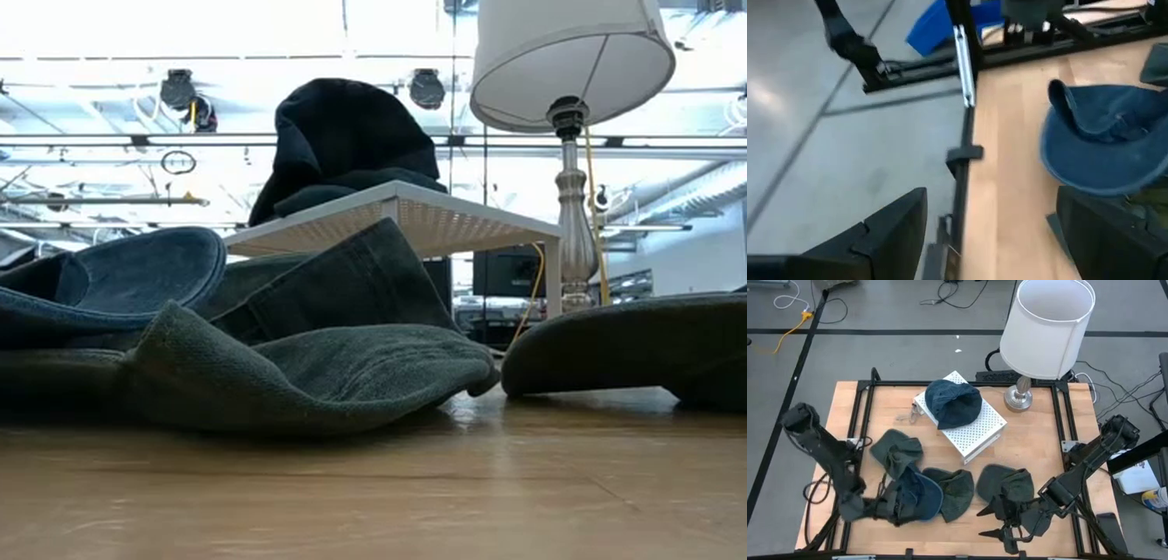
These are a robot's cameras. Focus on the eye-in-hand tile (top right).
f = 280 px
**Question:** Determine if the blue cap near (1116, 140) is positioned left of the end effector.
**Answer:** No.

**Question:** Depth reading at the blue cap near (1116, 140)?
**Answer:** Approx. 379 millimetres.

